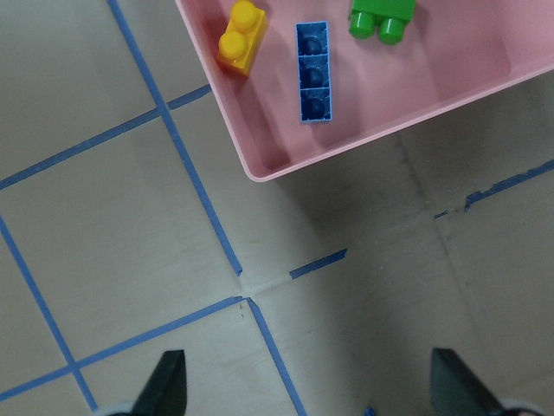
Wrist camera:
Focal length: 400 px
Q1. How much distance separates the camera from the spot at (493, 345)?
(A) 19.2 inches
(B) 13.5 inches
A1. A

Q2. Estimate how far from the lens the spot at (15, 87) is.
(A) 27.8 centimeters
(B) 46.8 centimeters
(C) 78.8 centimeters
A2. B

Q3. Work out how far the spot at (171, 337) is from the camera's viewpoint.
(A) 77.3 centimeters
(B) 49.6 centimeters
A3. B

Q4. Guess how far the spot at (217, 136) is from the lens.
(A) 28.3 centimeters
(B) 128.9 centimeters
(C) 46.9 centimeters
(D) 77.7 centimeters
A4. C

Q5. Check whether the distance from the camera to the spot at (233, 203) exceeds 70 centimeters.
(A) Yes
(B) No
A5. B

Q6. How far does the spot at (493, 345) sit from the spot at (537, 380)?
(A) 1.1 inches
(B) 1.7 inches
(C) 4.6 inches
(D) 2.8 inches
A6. D

